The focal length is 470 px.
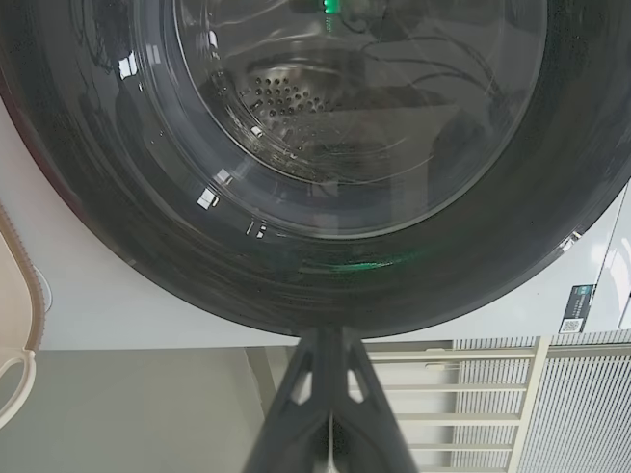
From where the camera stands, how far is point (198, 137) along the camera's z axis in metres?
0.43

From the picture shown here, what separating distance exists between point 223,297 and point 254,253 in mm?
47

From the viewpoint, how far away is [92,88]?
35.0 centimetres

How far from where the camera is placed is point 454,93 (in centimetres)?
38.3

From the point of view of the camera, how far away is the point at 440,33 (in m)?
0.37

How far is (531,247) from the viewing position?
0.37m

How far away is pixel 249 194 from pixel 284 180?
0.114 feet

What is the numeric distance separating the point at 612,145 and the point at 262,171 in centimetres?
28.1

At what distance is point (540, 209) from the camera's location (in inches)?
14.31

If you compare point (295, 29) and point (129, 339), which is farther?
point (129, 339)

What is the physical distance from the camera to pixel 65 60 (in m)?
0.34

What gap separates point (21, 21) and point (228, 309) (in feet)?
0.85

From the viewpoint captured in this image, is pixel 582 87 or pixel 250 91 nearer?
pixel 582 87

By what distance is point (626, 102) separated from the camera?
30.8 centimetres

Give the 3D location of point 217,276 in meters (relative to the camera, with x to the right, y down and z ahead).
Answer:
(-0.084, 0.037, 0.413)

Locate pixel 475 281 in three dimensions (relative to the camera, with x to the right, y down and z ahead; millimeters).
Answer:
(136, 39, 394)

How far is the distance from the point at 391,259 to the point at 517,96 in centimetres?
16.2

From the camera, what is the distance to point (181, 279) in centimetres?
41.1

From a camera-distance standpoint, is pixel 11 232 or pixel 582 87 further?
pixel 11 232

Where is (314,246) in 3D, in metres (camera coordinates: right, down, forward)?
(0.000, 0.010, 0.427)

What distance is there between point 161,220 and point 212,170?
0.230ft
